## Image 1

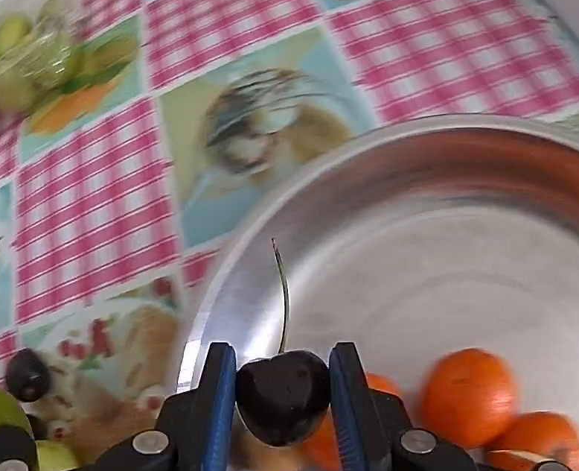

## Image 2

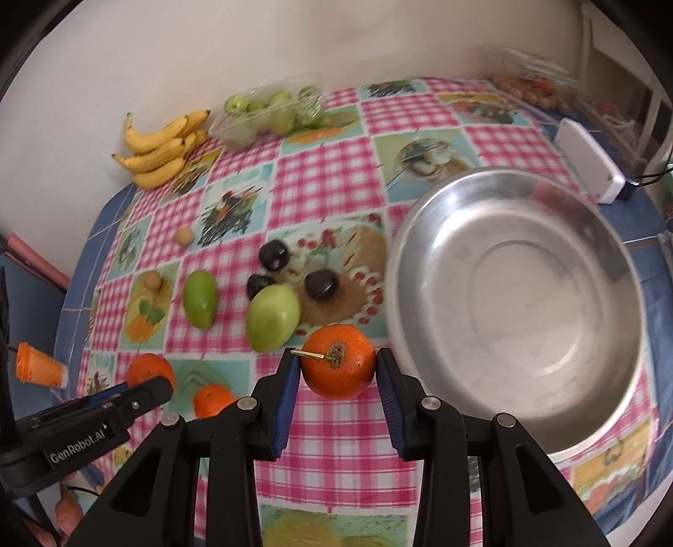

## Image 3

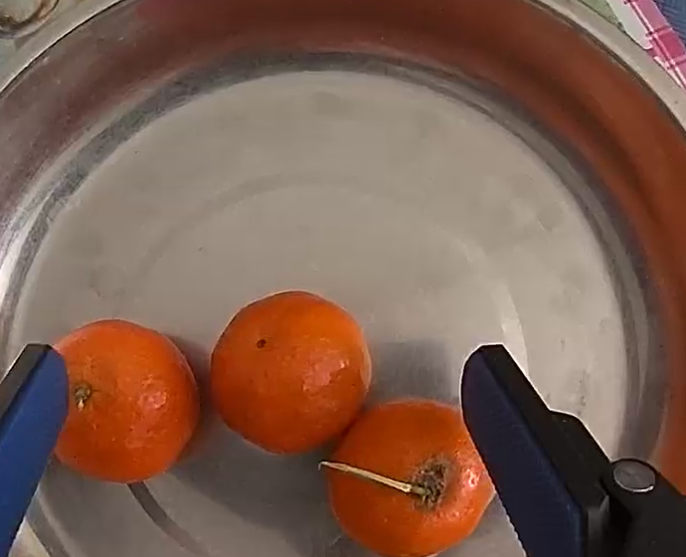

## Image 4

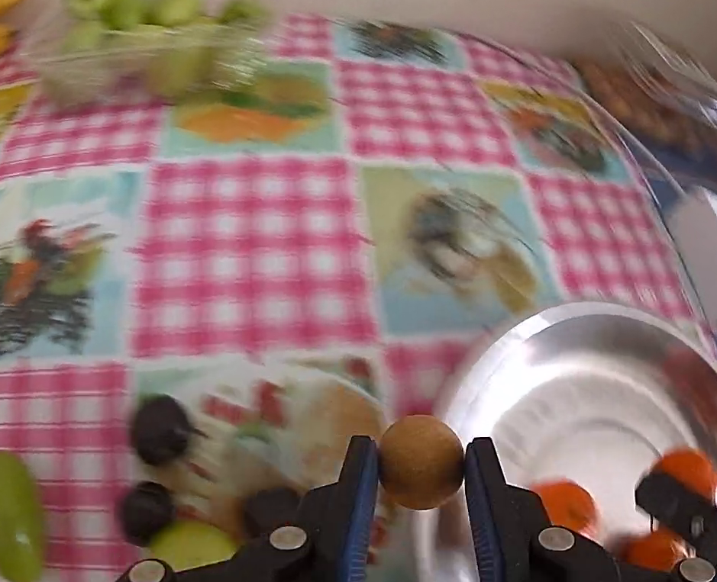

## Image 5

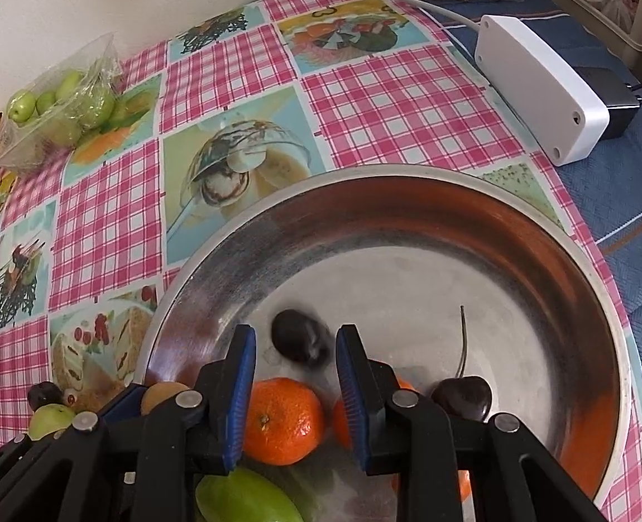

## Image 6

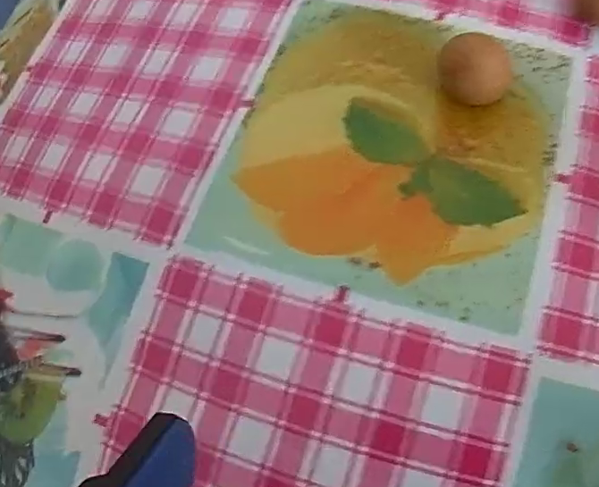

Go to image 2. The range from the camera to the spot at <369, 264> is 21.2 cm.
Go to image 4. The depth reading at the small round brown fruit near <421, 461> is 11.6 cm.
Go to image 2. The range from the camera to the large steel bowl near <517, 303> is 16.4 cm.
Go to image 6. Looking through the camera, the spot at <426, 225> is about 17.4 cm away.
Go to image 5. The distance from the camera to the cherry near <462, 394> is 12.9 cm.
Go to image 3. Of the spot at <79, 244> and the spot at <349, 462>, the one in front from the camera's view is the spot at <349, 462>.
